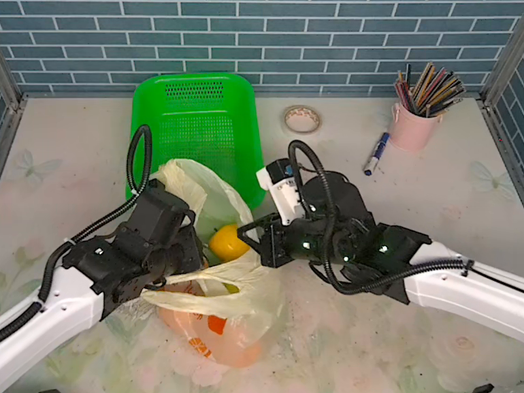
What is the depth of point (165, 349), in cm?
85.4
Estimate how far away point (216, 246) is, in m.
0.899
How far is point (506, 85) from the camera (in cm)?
122.2
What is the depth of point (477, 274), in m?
0.527
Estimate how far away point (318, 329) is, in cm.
87.8
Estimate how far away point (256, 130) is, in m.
1.047
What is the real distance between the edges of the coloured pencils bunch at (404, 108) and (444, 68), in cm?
12.0
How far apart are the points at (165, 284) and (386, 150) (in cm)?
64.5
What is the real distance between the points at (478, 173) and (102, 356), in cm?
85.1
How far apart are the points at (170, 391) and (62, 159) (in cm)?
54.4
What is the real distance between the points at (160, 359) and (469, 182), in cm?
73.4
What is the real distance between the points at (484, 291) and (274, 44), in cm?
75.3
